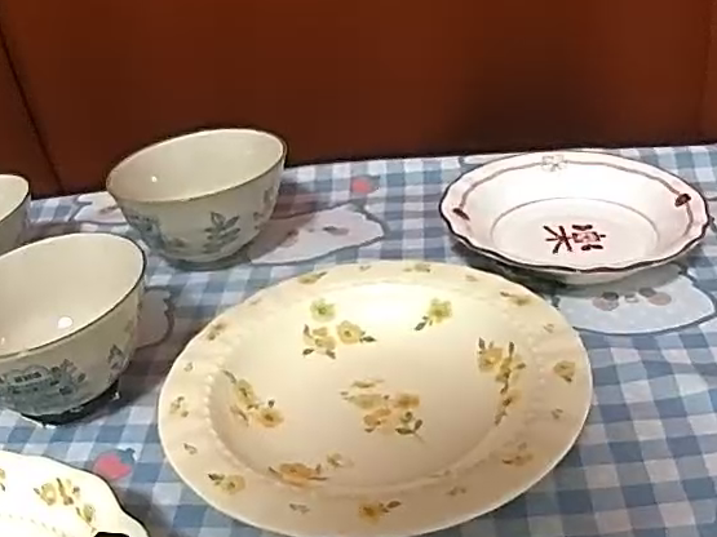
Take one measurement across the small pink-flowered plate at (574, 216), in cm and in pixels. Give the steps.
Real size ≈ 17.4 cm
Edges: (442, 216), (708, 216)
Size in the image = 708 - 442 = 266 px
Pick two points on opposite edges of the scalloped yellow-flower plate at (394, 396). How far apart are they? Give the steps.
Real size ≈ 20.2 cm
Edges: (159, 417), (591, 386)
Size in the image = √((591 - 159)² + (417 - 386)²) = 433 px
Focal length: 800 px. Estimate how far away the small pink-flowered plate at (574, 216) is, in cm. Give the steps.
Distance from the camera = focal length · real size / size in the image = 800 · 17.4 / 266 = 52.3 cm
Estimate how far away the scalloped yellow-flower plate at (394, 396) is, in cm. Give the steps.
Distance from the camera = focal length · real size / size in the image = 800 · 20.2 / 433 = 37.3 cm
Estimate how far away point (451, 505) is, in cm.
30.6
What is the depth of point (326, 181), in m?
0.635
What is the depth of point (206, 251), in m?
0.501
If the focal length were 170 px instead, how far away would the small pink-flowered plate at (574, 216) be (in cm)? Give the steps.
Distance from the camera = focal length · real size / size in the image = 170 · 17.4 / 266 = 11.1 cm
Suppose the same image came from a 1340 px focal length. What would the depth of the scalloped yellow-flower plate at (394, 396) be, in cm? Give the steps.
Distance from the camera = focal length · real size / size in the image = 1340 · 20.2 / 433 = 62.5 cm
